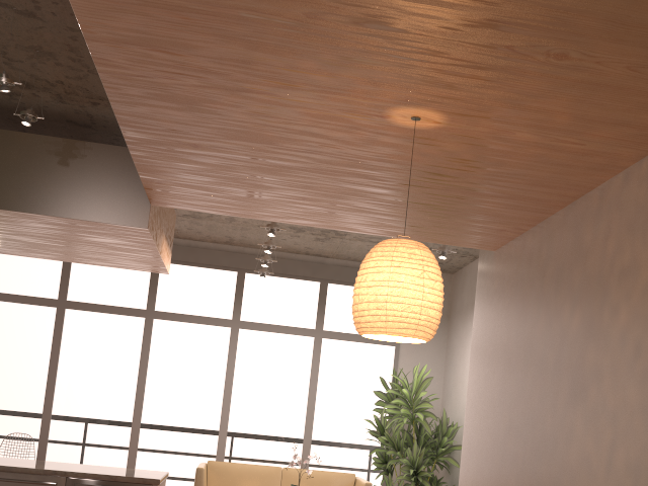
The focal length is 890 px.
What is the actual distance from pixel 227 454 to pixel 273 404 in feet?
2.66

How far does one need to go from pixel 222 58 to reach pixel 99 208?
121 inches

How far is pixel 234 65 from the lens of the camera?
3.87 metres

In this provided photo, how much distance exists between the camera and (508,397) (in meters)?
5.94

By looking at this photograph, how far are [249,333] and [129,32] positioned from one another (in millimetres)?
7501

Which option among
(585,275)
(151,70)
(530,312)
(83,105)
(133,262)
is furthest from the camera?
(133,262)

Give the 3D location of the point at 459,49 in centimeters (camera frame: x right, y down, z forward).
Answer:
(51, -72, 343)

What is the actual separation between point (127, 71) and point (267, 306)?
23.3 feet

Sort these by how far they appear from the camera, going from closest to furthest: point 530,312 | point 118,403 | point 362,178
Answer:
1. point 362,178
2. point 530,312
3. point 118,403

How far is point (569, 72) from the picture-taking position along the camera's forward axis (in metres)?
3.50

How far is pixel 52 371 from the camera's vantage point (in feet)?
34.8

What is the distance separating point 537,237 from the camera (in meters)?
5.84

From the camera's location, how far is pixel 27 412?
34.4 feet

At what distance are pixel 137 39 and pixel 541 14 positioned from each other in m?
1.61

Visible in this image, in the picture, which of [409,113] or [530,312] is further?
[530,312]

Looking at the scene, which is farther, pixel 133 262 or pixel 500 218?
pixel 133 262

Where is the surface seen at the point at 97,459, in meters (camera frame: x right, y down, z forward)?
(-2.66, 2.54, 10.48)

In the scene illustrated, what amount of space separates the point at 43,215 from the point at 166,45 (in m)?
3.18

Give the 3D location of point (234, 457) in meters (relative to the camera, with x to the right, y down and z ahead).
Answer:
(-1.08, 2.57, 10.62)

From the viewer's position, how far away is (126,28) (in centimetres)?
364

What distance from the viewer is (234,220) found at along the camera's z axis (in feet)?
31.8

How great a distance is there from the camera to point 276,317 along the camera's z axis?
10994 mm

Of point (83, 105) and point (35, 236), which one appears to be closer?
point (83, 105)
